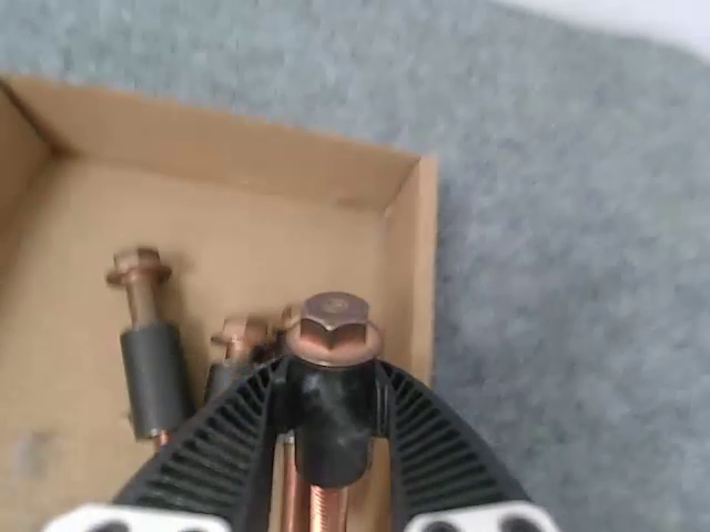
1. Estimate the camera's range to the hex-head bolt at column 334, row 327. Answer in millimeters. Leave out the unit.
107
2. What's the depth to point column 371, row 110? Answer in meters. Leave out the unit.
0.215
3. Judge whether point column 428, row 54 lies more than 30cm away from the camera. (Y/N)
N
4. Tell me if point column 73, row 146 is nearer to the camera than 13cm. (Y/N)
N
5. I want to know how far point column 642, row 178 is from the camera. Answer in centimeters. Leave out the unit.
22.2
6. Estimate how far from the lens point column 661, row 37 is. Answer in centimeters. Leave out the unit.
25.8
